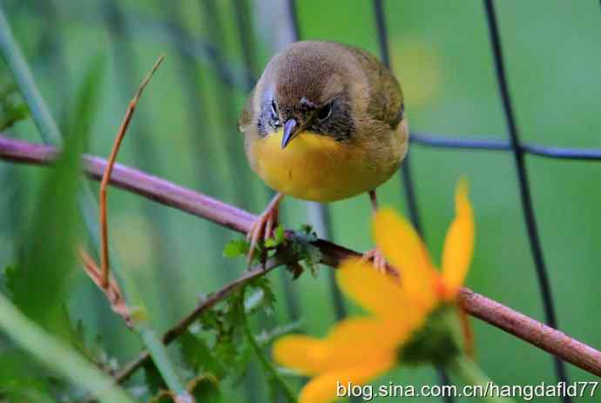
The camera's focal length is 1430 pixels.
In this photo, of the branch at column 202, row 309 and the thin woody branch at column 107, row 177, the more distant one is the branch.
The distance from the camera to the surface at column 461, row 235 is 329 mm.
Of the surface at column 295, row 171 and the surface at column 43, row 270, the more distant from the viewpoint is the surface at column 295, row 171.
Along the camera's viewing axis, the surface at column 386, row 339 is 324 mm out.
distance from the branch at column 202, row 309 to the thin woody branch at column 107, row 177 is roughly 79 mm
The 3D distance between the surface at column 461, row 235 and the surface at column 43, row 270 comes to 97 mm.
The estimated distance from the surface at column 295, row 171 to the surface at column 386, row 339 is 380 mm.
